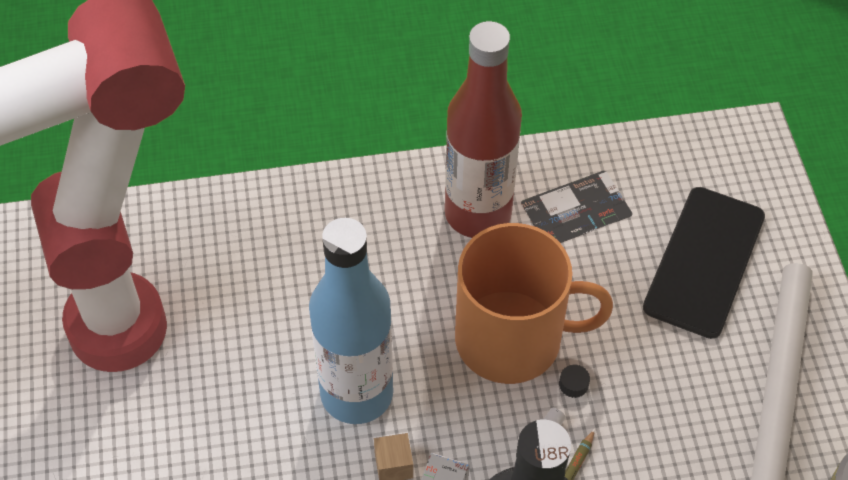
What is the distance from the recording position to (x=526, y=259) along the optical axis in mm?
1140

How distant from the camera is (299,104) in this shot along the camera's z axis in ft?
7.51

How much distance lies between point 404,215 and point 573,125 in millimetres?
1079

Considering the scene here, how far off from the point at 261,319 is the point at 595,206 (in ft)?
1.02

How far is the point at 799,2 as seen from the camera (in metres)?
2.42

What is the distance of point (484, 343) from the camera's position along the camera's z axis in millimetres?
1100

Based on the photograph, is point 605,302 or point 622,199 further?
point 622,199

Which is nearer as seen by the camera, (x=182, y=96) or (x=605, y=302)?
(x=182, y=96)

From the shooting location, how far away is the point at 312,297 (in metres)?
1.02

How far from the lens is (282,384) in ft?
3.75

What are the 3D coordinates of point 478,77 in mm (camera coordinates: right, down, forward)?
(42, -124, 1064)

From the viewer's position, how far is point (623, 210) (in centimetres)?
123.8

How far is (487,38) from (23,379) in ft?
1.55

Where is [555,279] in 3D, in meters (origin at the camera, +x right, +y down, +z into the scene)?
(0.107, 0.032, 1.129)

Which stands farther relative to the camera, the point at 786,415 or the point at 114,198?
the point at 786,415

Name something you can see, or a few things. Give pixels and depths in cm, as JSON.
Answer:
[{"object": "bottle", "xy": [482, 137], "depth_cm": 110.3}]

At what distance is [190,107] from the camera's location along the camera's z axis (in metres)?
2.29

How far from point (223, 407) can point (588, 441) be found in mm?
295
